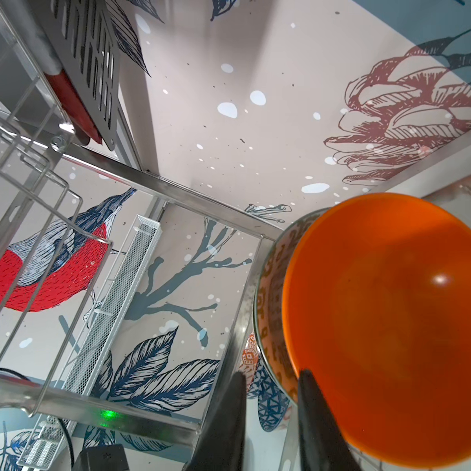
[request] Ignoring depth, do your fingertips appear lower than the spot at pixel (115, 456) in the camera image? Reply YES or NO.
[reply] NO
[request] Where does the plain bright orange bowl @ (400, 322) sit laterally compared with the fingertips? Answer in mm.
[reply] 71 mm to the right
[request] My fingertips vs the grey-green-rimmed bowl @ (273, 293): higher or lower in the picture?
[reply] lower
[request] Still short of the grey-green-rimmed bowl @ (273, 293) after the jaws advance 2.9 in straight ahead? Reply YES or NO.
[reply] NO
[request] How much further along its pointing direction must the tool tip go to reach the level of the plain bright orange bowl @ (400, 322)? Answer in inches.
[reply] ~1.7 in
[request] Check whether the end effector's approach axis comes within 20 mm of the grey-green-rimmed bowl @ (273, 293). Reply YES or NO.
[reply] YES
